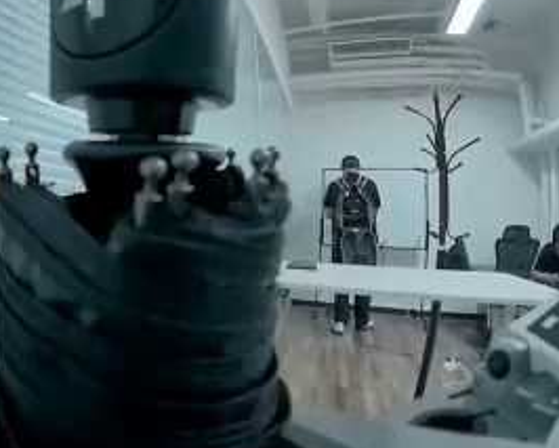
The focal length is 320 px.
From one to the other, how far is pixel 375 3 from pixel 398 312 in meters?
3.208

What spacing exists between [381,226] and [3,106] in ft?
11.774

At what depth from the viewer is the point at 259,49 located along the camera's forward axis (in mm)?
1989

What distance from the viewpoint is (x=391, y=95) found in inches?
144.55

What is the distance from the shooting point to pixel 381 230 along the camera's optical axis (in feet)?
11.758

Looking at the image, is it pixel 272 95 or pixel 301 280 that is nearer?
pixel 301 280

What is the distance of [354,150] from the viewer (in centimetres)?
367.9

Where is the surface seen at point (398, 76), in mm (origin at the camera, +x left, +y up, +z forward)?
(-1302, 1468, 3391)

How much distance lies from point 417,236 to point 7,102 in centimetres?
371.7

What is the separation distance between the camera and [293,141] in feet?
12.221

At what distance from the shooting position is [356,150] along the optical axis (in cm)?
367.3

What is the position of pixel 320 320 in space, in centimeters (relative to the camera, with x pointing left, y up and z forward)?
(-46.0, -99.3, 346.6)

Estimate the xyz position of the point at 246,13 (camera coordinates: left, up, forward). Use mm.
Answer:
(92, 1196, 1701)

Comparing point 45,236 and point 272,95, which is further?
point 272,95

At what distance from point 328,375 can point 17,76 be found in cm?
240.6

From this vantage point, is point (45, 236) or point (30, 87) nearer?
point (45, 236)

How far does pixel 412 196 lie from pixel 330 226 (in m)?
0.906

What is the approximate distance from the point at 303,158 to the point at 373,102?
1.001m

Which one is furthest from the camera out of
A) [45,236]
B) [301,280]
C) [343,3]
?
[343,3]

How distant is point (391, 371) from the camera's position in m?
2.370

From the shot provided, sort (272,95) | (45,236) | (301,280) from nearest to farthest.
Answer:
(45,236) → (301,280) → (272,95)

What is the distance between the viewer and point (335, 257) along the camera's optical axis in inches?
135.25

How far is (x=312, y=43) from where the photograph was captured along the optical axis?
341.4cm
